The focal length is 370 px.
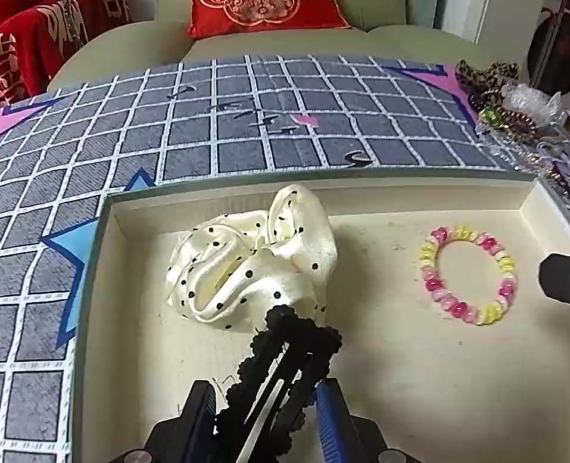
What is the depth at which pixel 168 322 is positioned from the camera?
0.545ft

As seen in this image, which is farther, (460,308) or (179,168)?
(179,168)

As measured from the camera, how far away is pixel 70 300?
0.175 meters

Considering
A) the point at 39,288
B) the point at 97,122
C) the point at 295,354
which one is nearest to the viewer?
the point at 295,354

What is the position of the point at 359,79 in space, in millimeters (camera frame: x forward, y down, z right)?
(379, -171, 82)

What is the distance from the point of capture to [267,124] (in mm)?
297

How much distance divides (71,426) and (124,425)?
0.107ft

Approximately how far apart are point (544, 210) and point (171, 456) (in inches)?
10.75

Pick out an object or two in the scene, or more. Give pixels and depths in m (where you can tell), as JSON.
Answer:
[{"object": "cream polka-dot scrunchie", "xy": [249, 258]}, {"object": "pink-and-yellow bead bracelet", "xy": [466, 274]}, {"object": "black fabric-covered snap clip", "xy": [274, 406], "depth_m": 0.111}, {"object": "shallow cream tray", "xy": [531, 203], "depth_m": 0.233}]

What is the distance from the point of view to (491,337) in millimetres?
168

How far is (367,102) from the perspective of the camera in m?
0.341

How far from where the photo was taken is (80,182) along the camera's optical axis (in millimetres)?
245

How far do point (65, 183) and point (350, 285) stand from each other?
22.0 cm

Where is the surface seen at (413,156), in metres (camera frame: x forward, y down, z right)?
(0.279, -0.063, 0.102)

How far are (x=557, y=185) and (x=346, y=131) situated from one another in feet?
0.705

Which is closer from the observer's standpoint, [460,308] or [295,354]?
[295,354]

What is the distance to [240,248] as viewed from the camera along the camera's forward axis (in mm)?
139

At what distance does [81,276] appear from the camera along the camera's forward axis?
18.6 centimetres
